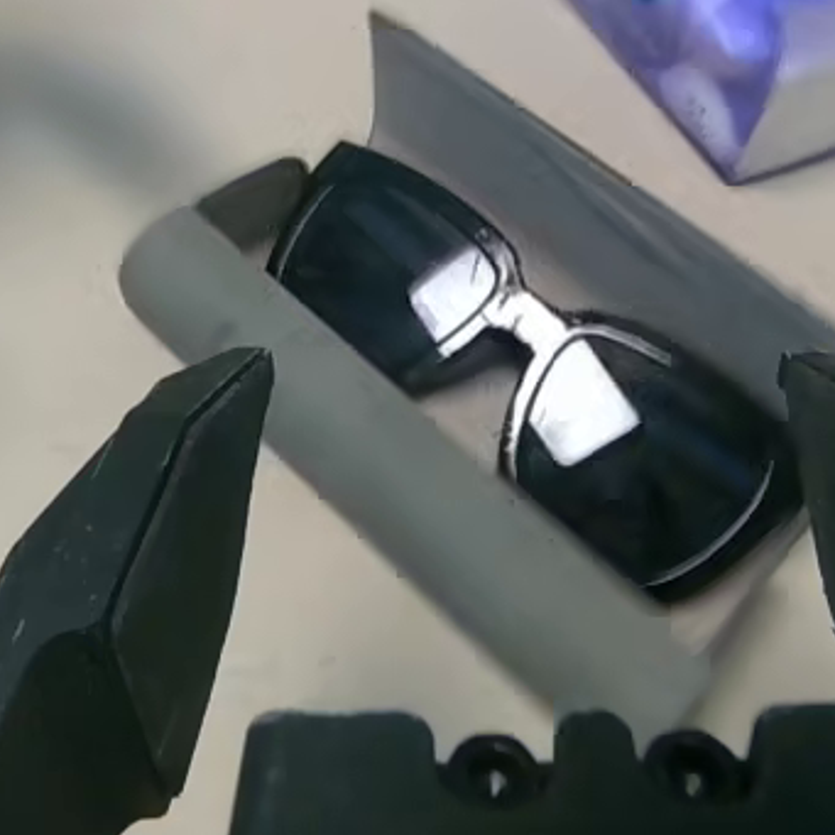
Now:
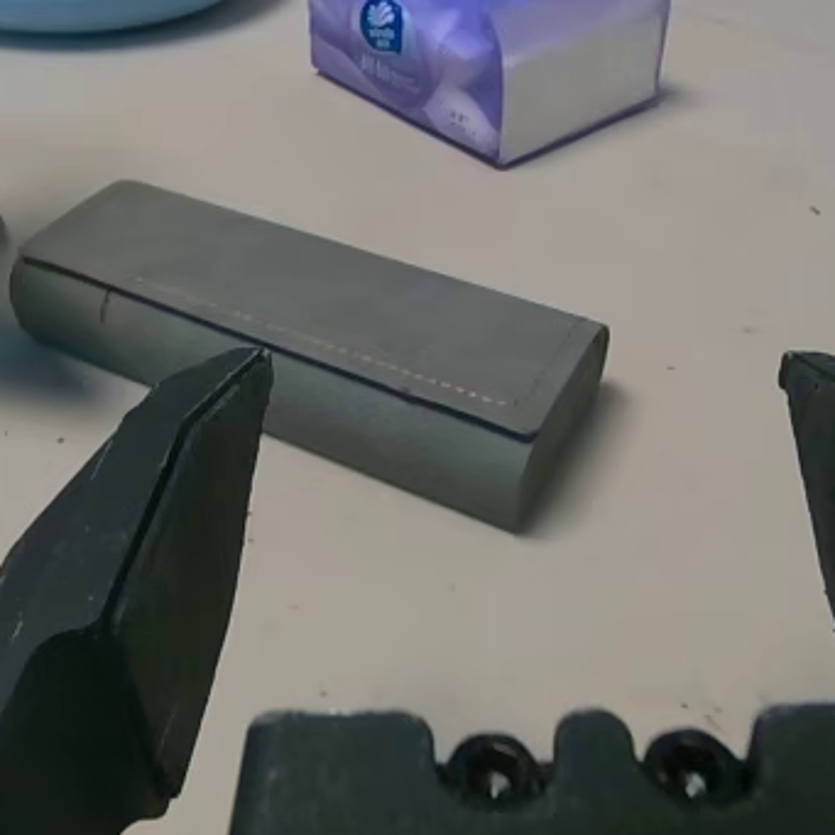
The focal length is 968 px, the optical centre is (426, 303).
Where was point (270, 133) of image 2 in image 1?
[464, 56]
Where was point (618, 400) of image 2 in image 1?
[783, 606]
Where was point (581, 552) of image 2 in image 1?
hidden
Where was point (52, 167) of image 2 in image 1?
[203, 53]
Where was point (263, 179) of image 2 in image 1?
hidden
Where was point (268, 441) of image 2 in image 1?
[363, 556]
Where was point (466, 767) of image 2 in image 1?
on the gripper
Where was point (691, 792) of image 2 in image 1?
on the gripper
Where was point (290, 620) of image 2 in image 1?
hidden
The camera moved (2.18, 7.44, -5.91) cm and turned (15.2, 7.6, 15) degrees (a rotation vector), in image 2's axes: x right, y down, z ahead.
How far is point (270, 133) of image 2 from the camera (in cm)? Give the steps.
In image 1: (464, 56)
Lens distortion: small
With the camera's turn undone = (464, 56) rotated by (-15.2, -7.6, -15) degrees = (306, 330)
Disparity in y = 330 − 133 = 197 px
Pixels from centre = 330 − 303 = 27 px
Depth = (focal length × move down − pixels from centre × move ahead) ÷ disparity = (968 × 7.44 − 27 × (-5.91)) ÷ 197 = (7201.92 − (-159.57)) ÷ 197 = 7361.49 ÷ 197 = 37.4 cm
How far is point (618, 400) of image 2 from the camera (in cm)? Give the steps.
In image 1: (783, 606)
Lens distortion: small
With the camera's turn undone = (783, 606) rotated by (-15.2, -7.6, -15) degrees = (779, 796)
Disparity in y = 796 − 400 = 396 px
Pixels from centre = 796 − 303 = 493 px
Depth = (focal length × move down − pixels from centre × move ahead) ÷ disparity = (968 × 7.44 − 493 × (-5.91)) ÷ 396 = (7201.92 − (-2913.63)) ÷ 396 = 10115.55 ÷ 396 = 25.5 cm
